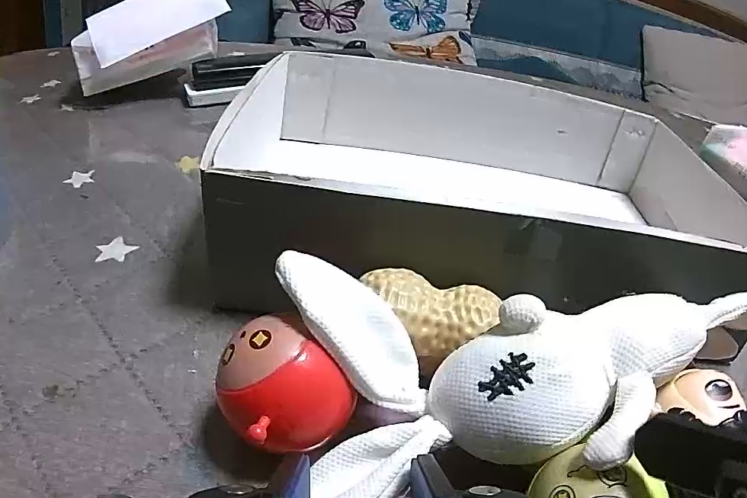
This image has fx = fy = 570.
Shifting my gaze from the red round toy @ x=284, y=396 to the white plush rabbit in this shot, do my eyes move left or right?
1) right
2) left
1
Viewing this image upside down (turned, not mirrored), which side of the red round toy @ x=284, y=396 is the white plush rabbit on, left or right?
1) left
2) right
1
